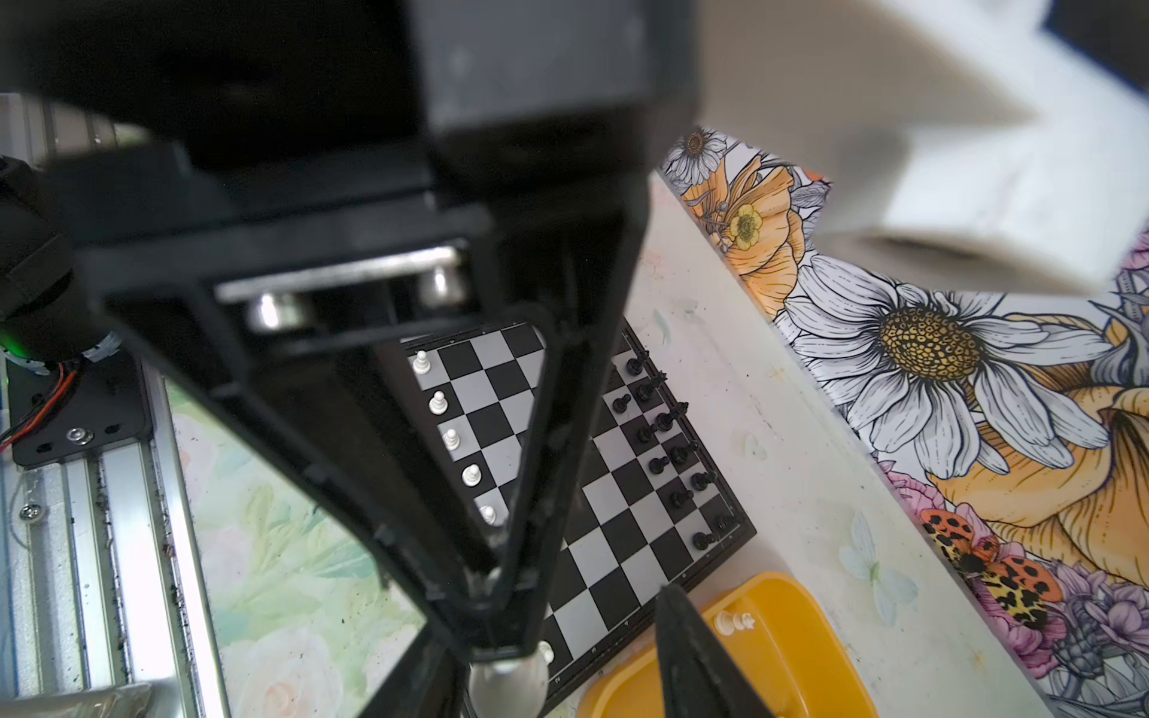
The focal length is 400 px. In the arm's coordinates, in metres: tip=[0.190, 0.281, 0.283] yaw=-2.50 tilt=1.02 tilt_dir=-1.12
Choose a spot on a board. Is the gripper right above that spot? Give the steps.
Board: pixel (632, 527)
Spot straight below the gripper: (454, 621)
Error right in the image ≈ 0.155 m
Error up in the image ≈ 0.072 m
Image right, in the arm's axes = (cos(yaw), sin(yaw)) = (cos(-2.50), sin(-2.50)) = (-0.801, -0.598)
Image up, in the arm's axes = (-sin(yaw), cos(yaw)) = (0.598, -0.801)
Move = error right · image right + error up · image up = 0.155 · (-0.801, -0.598) + 0.072 · (0.598, -0.801) = (-0.081, -0.150) m
New position = tip + move = (0.190, 0.281) + (-0.081, -0.150) = (0.109, 0.131) m
Distance to move = √((-0.081)² + (-0.150)²) = 0.170 m
Lined up (within 0.02 m)? 0.170 ≥ 0.02, so no
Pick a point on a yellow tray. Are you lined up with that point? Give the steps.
Yellow tray: pixel (792, 656)
Spot straight below the gripper: (454, 621)
Error right in the image ≈ 0.316 m
Error up in the image ≈ -0.029 m
Image right, in the arm's axes = (cos(yaw), sin(yaw)) = (cos(-2.50), sin(-2.50)) = (-0.801, -0.598)
Image up, in the arm's axes = (-sin(yaw), cos(yaw)) = (0.598, -0.801)
Move = error right · image right + error up · image up = 0.316 · (-0.801, -0.598) + (-0.029) · (0.598, -0.801) = (-0.270, -0.166) m
New position = tip + move = (0.190, 0.281) + (-0.270, -0.166) = (-0.080, 0.115) m
Distance to move = √((-0.270)² + (-0.166)²) = 0.317 m
Lined up (within 0.02 m)? 0.317 ≥ 0.02, so no
